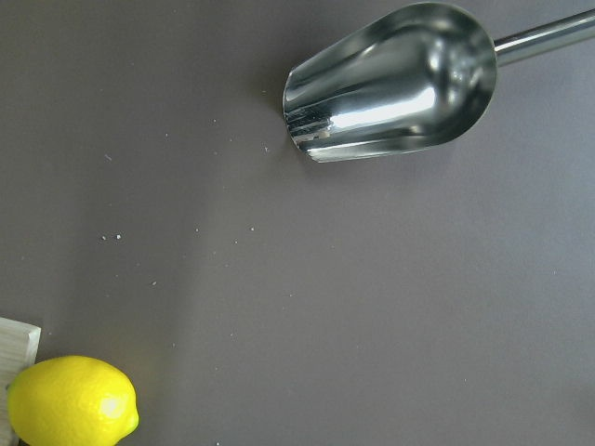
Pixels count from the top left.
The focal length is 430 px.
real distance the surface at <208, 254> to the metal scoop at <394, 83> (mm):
191
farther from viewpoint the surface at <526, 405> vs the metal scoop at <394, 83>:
surface at <526, 405>
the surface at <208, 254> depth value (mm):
339
